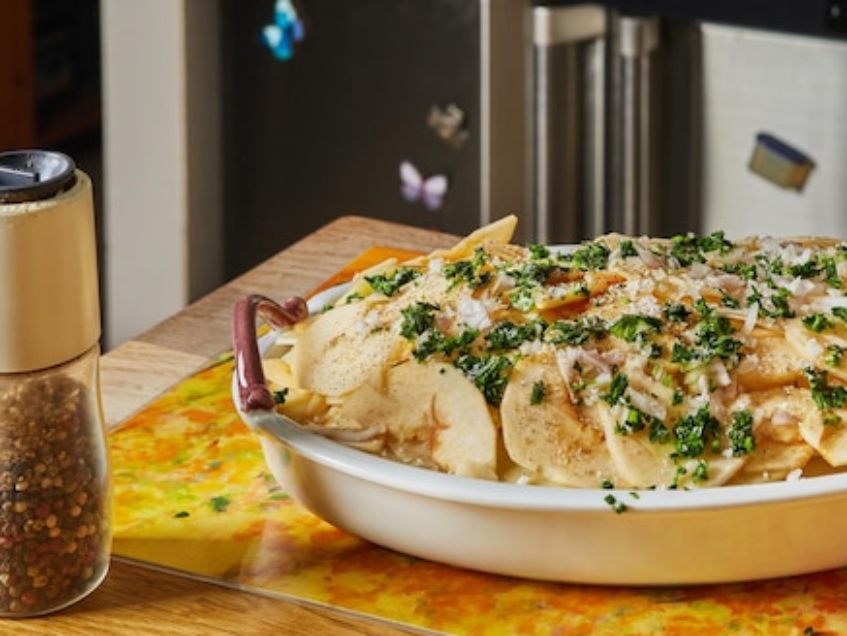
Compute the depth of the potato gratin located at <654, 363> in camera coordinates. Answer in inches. 45.0
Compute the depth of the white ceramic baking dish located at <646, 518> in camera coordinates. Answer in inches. 43.4
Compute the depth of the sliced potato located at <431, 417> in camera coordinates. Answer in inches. 44.9
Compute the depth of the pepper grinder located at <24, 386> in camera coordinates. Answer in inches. 43.2
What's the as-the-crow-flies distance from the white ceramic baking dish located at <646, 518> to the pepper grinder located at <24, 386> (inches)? 9.9
